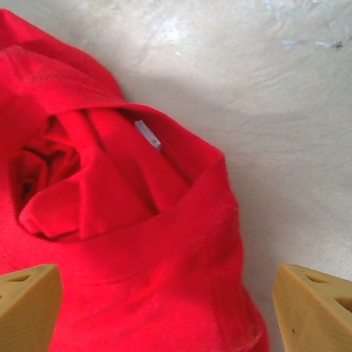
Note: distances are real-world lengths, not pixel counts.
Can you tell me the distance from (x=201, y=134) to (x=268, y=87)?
0.156ft

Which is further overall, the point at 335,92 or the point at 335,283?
the point at 335,92

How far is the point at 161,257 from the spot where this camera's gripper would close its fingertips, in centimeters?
4.1

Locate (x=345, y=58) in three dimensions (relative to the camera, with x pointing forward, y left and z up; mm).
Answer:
(141, -82, 57)

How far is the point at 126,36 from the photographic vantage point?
22.8cm

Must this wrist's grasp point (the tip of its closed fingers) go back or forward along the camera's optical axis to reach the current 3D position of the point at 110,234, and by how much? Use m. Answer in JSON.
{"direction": "forward", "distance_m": 0.043}

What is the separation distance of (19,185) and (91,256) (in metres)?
0.088

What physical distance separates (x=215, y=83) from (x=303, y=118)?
0.058 meters

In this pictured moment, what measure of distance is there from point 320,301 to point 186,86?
0.509 ft

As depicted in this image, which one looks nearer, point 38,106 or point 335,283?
point 335,283

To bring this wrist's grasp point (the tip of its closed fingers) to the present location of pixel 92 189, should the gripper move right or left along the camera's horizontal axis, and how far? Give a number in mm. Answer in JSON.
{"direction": "left", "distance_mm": 40}

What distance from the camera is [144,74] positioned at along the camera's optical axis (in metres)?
0.215

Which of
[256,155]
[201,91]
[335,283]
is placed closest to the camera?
[335,283]

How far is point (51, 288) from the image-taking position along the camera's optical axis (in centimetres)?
8.7

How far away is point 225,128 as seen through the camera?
0.175m

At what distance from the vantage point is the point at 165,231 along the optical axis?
0.450 feet

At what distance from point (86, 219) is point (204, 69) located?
0.118m

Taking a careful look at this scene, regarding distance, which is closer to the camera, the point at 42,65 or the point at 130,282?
the point at 130,282

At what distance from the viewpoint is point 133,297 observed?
0.447 ft

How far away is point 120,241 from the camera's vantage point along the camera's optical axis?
13.7 centimetres

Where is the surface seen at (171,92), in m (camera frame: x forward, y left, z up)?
(0.200, 0.003, 0.058)

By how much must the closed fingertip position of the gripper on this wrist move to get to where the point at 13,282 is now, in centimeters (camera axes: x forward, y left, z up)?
(-1.7, 4.2, 0.4)

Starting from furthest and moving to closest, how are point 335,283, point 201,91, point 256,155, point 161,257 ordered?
point 201,91, point 256,155, point 161,257, point 335,283

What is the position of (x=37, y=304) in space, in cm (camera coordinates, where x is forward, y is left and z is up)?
(7.8, 3.8, -3.5)

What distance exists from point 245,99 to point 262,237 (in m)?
0.079

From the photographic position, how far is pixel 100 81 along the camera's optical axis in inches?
8.52

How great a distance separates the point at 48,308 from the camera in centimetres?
8.5
